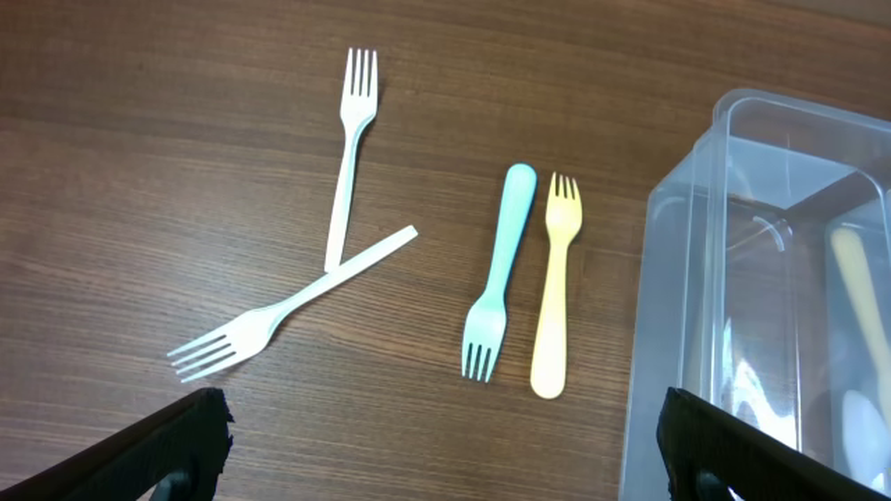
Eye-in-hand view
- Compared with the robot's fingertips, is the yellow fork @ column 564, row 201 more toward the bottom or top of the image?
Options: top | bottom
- top
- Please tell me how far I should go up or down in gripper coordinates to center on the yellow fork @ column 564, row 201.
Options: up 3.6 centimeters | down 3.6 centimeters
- down 3.6 centimeters
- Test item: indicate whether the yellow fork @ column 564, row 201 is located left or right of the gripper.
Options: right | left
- right
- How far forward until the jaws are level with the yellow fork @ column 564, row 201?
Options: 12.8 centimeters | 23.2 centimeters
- 23.2 centimeters
